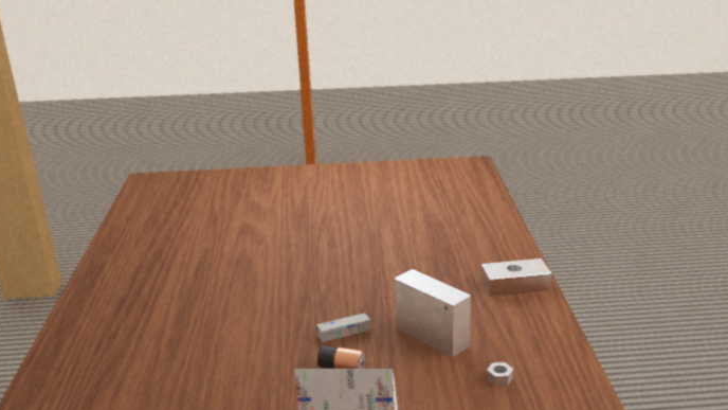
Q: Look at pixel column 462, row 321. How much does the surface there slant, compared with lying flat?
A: about 90°
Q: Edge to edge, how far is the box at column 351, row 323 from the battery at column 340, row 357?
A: about 3.7 cm
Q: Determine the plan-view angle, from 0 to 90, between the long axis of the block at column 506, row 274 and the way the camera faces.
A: about 84°
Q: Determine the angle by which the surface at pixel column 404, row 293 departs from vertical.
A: about 0°
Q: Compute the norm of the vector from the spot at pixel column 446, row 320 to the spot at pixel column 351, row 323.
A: about 12.7 cm
